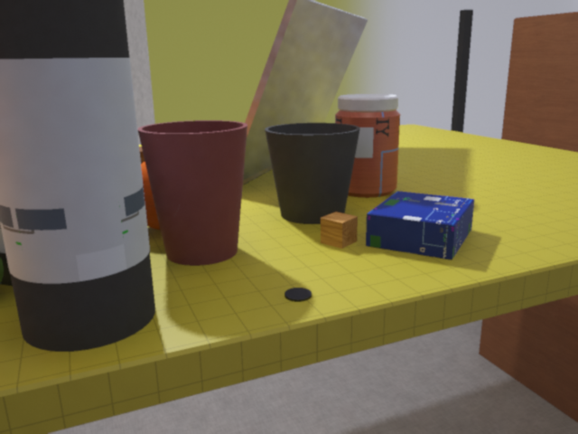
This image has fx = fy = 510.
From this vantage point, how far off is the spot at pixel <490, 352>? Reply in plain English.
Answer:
Seen from the camera, the spot at pixel <490, 352> lies at a depth of 169.6cm.
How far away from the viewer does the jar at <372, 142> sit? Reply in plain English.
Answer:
The distance from the camera to the jar at <372, 142> is 54.2cm.
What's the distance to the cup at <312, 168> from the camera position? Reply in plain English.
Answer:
Measured from the camera, the cup at <312, 168> is 45.4cm away.
